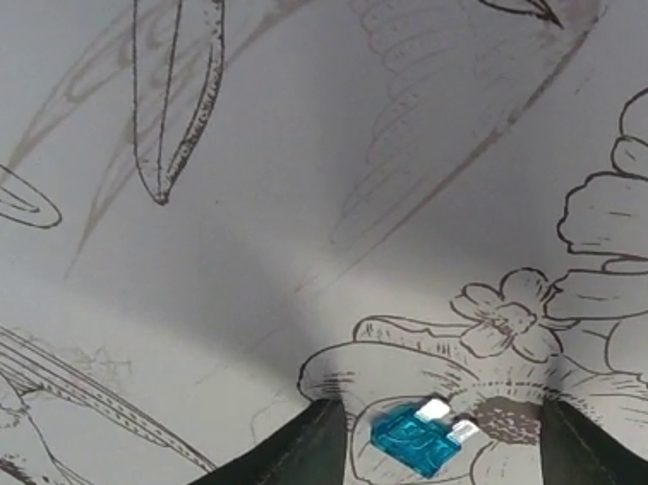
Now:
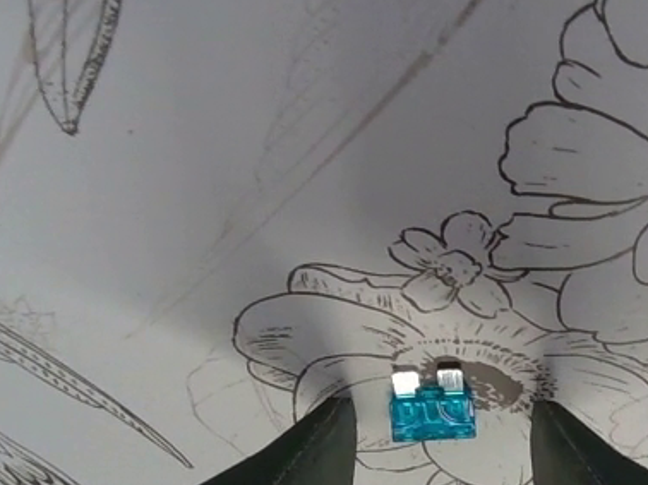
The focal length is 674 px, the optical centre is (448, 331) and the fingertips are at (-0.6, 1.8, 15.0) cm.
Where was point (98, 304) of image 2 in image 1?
[173, 353]
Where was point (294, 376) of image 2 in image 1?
[353, 416]
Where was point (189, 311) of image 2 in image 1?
[258, 358]
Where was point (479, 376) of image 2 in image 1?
[526, 414]
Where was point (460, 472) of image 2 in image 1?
out of view
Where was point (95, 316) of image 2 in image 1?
[169, 364]
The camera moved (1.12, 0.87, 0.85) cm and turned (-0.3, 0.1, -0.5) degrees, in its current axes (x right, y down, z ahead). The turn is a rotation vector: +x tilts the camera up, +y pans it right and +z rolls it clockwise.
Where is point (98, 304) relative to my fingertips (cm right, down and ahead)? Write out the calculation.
In image 1: (173, 353)
Lens distortion: small
Without the rotation = (173, 353) rotated by (0.3, -0.1, 0.5) degrees = (172, 347)
Disparity in x = 172 − 98 = 74 px
Pixels from centre = 172 − 448 = -276 px
Depth = (focal length × move right − pixels from centre × move ahead) / disparity = (674 × 1.12 − (-276) × 0.85) / 74 = (754.88 − (-234.6)) / 74 = 989.48 / 74 = 13.4 cm
Right of the camera = (x − centre x) × depth / focal length = (98 − 448) × 13.4 / 674 = -7.0 cm
Down from the camera = (y − centre y) × depth / focal length = (304 − 331) × 13.4 / 674 = -0.5 cm
Offset = (right, down, depth) − fingertips = (-7.0, -0.5, 13.4) − (-0.6, 1.8, 15.0) = (-6.4, -2.3, -1.6) cm
Between the fingers? no
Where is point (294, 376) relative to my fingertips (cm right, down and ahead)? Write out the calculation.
In image 1: (353, 416)
Lens distortion: small
Without the rotation = (353, 416) rotated by (0.3, -0.1, 0.5) degrees = (351, 412)
Disparity in x = 351 − 294 = 57 px
Pixels from centre = 351 − 448 = -97 px
Depth = (focal length × move right − pixels from centre × move ahead) / disparity = (674 × 1.12 − (-97) × 0.85) / 57 = (754.88 − (-82.45)) / 57 = 837.33 / 57 = 14.7 cm
Right of the camera = (x − centre x) × depth / focal length = (294 − 448) × 14.7 / 674 = -3.4 cm
Down from the camera = (y − centre y) × depth / focal length = (376 − 331) × 14.7 / 674 = 1.0 cm
Offset = (right, down, depth) − fingertips = (-3.4, 1.0, 14.7) − (-0.6, 1.8, 15.0) = (-2.8, -0.8, -0.3) cm
Between the fingers? maybe
